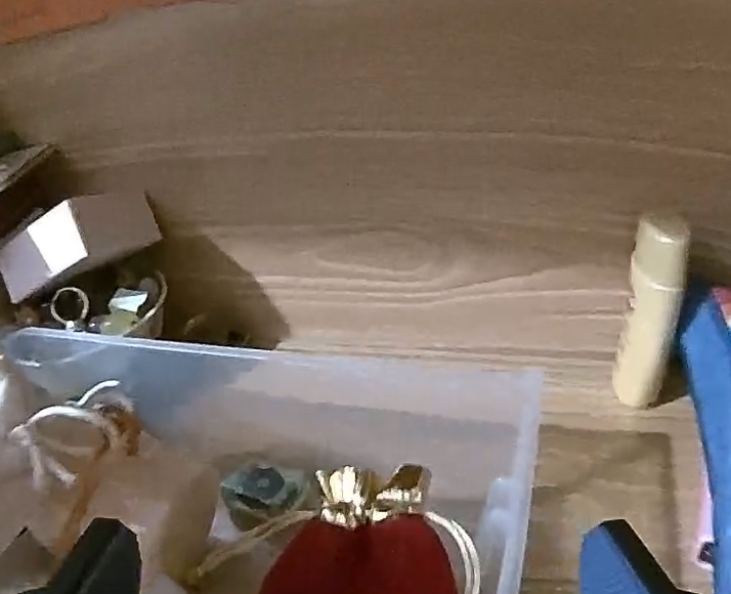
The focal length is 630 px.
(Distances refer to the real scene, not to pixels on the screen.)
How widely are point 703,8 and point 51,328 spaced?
0.374 m

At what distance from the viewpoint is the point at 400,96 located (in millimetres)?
309

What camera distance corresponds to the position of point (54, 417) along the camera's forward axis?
18.8cm

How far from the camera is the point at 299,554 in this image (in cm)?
22.1

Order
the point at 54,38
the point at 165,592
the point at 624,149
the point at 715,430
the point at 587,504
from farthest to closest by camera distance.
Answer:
the point at 54,38, the point at 624,149, the point at 587,504, the point at 715,430, the point at 165,592

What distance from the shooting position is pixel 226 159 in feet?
1.137

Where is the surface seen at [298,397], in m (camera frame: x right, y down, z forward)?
(-0.028, 0.042, 0.263)

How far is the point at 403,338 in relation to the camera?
0.380 metres

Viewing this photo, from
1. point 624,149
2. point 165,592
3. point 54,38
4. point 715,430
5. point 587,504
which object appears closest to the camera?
point 165,592

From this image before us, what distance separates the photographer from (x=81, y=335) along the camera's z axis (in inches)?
11.21

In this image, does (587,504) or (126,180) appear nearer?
(587,504)

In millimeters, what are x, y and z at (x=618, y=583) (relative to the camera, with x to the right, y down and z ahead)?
(42, 46, 90)

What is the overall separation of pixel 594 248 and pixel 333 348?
0.550ft

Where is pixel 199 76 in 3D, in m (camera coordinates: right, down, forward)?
(-0.089, -0.122, 0.324)

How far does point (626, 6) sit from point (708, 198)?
10.7cm

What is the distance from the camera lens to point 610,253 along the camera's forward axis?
32.4cm

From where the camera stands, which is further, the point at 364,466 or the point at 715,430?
the point at 364,466

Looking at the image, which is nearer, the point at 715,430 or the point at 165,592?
the point at 165,592

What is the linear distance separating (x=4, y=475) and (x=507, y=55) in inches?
10.88

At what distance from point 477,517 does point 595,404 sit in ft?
0.359

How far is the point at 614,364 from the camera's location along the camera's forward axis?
327 mm

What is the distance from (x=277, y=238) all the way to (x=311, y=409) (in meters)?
0.133

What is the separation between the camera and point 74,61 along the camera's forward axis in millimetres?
331
